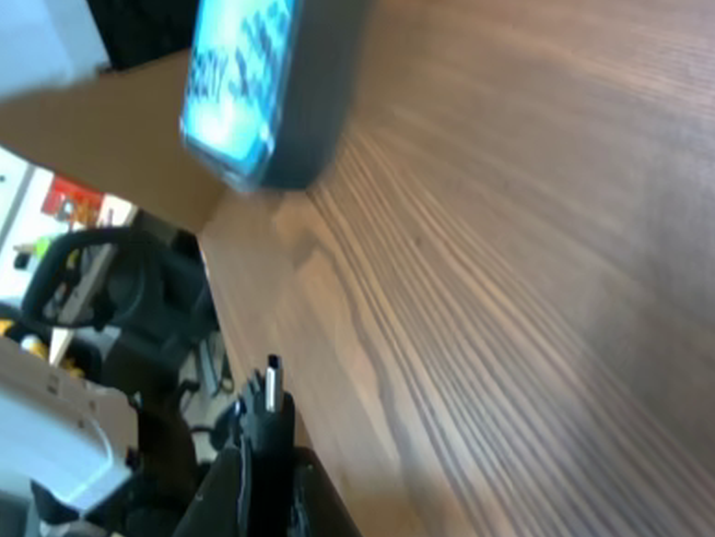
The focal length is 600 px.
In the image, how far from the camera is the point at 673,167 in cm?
33.0

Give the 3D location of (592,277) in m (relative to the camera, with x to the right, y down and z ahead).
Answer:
(0.125, 0.005, 0.344)

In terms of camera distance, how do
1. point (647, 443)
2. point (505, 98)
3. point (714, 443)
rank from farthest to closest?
point (505, 98), point (647, 443), point (714, 443)

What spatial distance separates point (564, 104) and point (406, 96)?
0.19 meters

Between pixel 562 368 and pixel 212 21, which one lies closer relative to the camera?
pixel 212 21

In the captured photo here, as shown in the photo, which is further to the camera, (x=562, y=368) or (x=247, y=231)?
(x=247, y=231)

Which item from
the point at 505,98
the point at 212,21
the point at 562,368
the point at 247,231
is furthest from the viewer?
the point at 247,231

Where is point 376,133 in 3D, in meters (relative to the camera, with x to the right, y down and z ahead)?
(0.017, -0.129, 0.581)

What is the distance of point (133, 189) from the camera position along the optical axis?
2.724 feet

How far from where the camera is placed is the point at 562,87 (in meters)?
0.41

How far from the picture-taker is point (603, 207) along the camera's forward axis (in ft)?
1.16

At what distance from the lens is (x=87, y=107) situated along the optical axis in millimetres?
752

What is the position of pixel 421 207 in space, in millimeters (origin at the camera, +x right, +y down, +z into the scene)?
(48, -48, 485)

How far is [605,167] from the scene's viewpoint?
14.30 inches

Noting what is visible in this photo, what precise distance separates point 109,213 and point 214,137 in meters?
2.33

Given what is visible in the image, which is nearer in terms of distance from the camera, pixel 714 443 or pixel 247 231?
pixel 714 443

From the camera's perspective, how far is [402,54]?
595 millimetres

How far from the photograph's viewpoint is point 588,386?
12.77 inches

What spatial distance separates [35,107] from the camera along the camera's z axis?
72.7cm

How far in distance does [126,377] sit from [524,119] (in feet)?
7.55

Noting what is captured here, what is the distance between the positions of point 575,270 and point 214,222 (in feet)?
2.03

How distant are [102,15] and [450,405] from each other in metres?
0.30

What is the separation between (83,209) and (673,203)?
235.5cm
